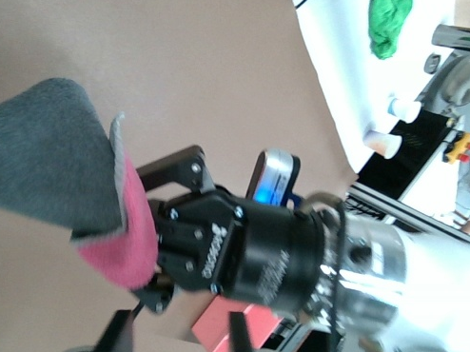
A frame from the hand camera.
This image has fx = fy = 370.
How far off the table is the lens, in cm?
The camera is at 51.6 cm.
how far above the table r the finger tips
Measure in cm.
The tips are 43.5 cm up.
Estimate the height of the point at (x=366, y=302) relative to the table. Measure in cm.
It's 46.3 cm up.
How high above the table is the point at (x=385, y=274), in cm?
It's 46.2 cm up.
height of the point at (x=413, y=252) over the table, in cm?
Its height is 46.6 cm.
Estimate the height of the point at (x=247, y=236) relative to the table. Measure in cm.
It's 39.7 cm up.
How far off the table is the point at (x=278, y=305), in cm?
Its height is 42.6 cm.
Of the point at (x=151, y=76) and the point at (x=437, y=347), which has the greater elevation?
The point at (x=437, y=347) is higher.
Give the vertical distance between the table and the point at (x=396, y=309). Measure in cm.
Its height is 47.7 cm.
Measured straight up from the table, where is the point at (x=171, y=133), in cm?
Its height is 0.0 cm.
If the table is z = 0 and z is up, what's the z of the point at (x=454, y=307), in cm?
Its height is 50.0 cm.
